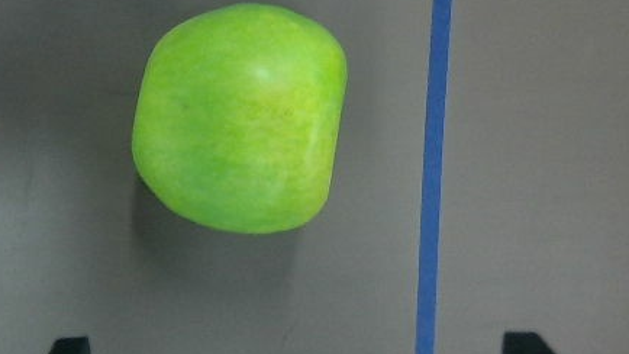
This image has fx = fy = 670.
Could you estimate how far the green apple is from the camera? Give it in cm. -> 21 cm
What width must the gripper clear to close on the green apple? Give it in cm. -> 7 cm
